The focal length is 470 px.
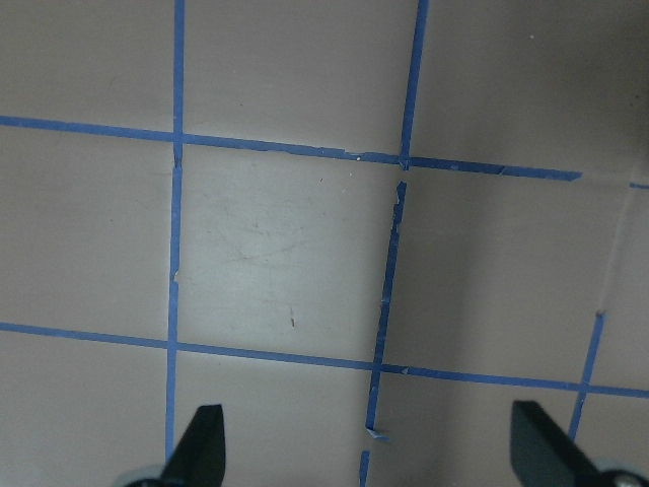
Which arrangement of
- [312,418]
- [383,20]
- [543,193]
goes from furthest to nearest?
[312,418] → [543,193] → [383,20]

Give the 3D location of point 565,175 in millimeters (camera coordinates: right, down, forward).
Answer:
(249, -71, 493)

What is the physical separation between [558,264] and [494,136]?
15.9 cm

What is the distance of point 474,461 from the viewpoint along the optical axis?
577mm

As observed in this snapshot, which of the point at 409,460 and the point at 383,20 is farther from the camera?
the point at 409,460

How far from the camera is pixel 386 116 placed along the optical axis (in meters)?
0.49

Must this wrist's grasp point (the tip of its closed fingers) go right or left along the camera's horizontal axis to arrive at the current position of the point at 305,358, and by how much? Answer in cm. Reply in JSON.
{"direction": "left", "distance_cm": 3.9}

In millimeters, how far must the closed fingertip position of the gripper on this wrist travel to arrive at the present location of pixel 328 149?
372

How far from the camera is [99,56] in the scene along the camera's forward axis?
484 millimetres

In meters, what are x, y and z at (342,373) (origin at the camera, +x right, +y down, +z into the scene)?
(0.016, 0.156, 0.557)

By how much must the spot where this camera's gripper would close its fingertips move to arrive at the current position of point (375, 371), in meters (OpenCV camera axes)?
(0.044, 0.094, 0.395)

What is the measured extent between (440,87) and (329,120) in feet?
0.39

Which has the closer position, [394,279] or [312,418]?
[394,279]

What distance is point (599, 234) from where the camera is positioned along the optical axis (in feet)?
1.66

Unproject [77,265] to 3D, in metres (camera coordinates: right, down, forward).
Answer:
(-0.289, 0.026, 0.538)

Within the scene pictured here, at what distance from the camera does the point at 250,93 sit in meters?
0.49

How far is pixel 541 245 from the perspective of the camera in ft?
1.68

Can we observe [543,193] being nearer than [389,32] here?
No

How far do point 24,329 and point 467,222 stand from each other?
532mm

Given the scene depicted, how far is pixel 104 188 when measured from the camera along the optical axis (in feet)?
1.70

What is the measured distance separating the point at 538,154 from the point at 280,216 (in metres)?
0.28

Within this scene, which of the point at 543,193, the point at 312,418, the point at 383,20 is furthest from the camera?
the point at 312,418

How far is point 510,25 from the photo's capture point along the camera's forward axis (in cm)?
46.3

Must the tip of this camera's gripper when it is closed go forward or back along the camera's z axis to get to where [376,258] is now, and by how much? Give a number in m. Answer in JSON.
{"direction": "forward", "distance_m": 0.363}

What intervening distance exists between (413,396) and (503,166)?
28.4 centimetres

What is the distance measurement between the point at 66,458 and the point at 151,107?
45.7 cm

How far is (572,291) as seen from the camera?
0.52 metres
